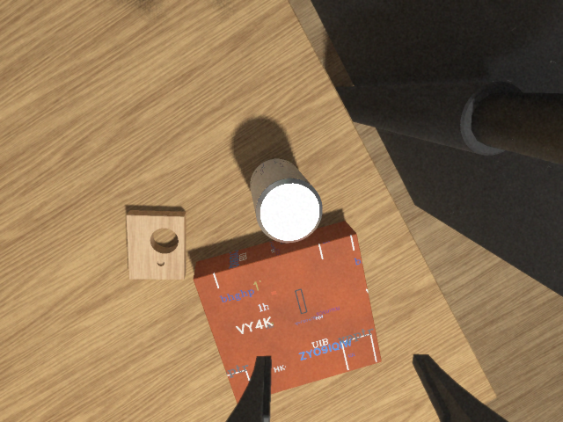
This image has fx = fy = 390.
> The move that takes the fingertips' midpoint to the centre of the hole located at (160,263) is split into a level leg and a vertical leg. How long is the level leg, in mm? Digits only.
169
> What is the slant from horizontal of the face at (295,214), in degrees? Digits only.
0
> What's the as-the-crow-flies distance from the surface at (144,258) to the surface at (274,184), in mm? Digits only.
212
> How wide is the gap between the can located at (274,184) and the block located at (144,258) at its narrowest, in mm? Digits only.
85
